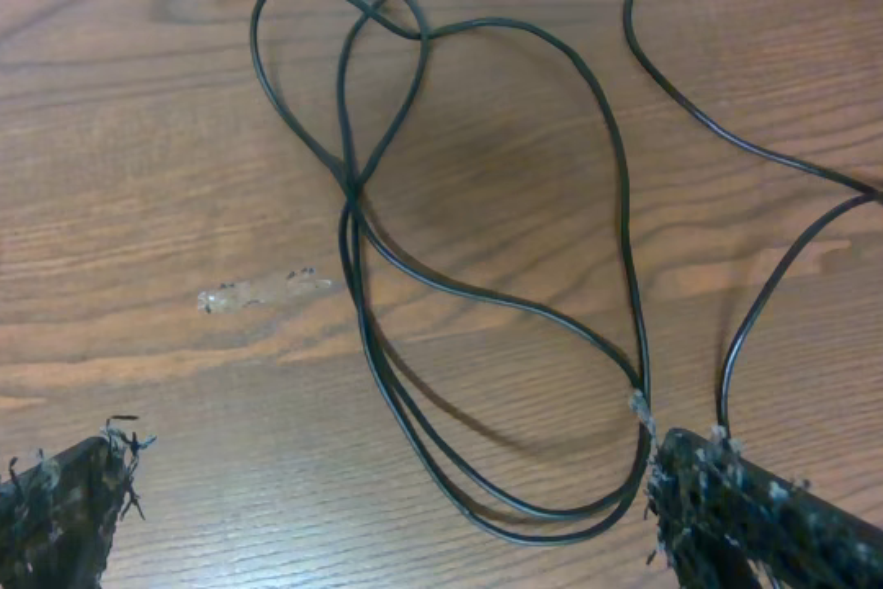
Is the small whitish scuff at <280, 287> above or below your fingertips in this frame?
In the frame, the small whitish scuff at <280, 287> is above the fingertips.

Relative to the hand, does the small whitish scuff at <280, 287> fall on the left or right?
Left.

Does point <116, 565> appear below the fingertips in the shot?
Yes.

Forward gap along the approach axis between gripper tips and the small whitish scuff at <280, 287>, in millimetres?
Still 223 millimetres.

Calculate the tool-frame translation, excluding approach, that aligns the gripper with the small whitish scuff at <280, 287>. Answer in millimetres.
Shift 59 millimetres left and 60 millimetres down.

